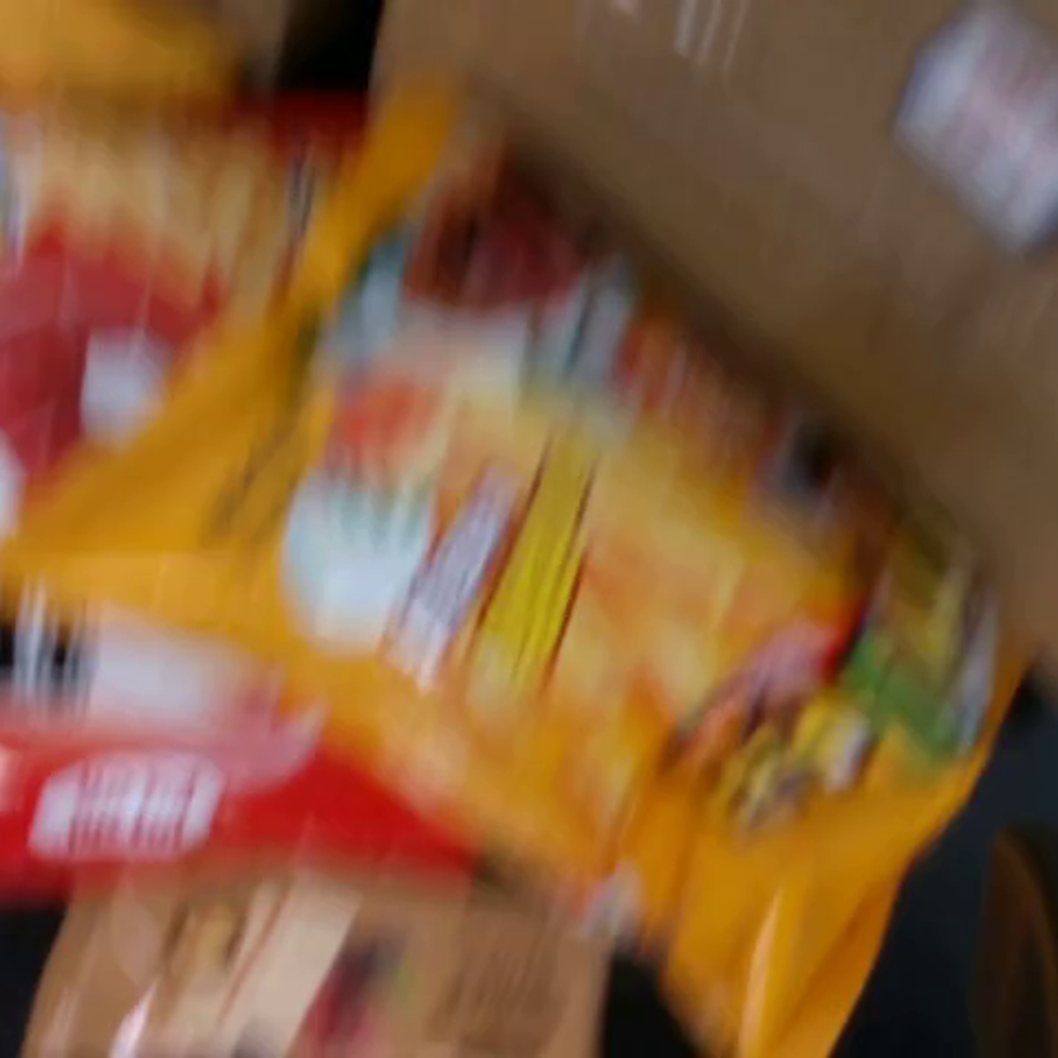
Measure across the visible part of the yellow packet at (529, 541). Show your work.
Real span: about 18.7 cm
Endpoints: (220, 336), (947, 818)
Span in the image = sqrt((947 - 220)^2 + (818 - 336)^2) = 872 px
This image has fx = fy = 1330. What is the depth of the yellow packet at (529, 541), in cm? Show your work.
Depth = focal length * real span / span in the image = 1330 * 18.7 / 872 = 28.5 cm
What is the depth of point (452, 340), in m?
0.288
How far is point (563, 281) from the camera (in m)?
0.307
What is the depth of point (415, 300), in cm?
29.3
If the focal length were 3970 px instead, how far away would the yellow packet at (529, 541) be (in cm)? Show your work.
Depth = focal length * real span / span in the image = 3970 * 18.7 / 872 = 85.1 cm
